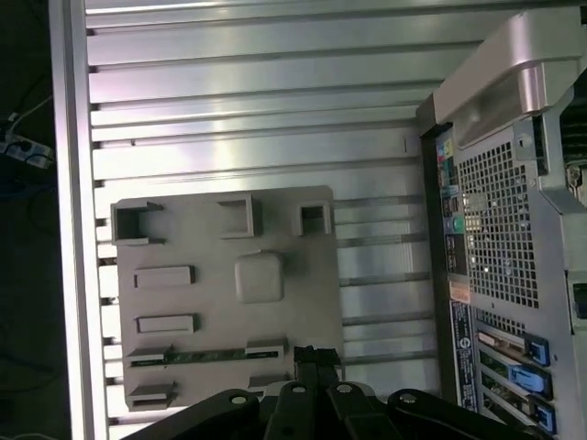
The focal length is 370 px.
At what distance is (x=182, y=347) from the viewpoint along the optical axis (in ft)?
1.165

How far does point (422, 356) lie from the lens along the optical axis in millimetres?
366

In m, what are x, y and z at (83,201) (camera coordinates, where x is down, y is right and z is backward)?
(-0.025, -0.212, -0.365)

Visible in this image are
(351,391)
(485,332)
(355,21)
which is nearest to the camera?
(351,391)

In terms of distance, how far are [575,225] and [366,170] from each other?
7.78 inches

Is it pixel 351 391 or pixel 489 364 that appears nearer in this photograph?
pixel 351 391

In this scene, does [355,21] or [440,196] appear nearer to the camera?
[440,196]

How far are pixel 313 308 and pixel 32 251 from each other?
3.879ft

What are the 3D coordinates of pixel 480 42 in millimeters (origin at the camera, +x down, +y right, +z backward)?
(-192, 197, -377)

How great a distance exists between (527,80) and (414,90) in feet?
0.563

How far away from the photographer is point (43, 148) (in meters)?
1.173

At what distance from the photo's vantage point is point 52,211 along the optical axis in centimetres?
117.3

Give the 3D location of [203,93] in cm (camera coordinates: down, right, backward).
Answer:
(-13.6, -9.1, -37.3)

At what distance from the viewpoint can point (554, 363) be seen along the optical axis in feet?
0.705

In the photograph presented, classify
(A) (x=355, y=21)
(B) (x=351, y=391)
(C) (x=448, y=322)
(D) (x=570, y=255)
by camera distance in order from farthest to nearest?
(A) (x=355, y=21)
(C) (x=448, y=322)
(D) (x=570, y=255)
(B) (x=351, y=391)

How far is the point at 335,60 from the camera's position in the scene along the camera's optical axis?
376 mm

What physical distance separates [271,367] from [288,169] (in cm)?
19.7

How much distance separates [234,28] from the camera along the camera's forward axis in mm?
376

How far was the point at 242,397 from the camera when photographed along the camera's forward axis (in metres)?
0.107

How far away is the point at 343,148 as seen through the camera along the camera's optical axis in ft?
1.221

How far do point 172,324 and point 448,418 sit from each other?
296 mm

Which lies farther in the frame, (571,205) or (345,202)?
(345,202)

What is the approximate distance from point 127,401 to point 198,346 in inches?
3.04
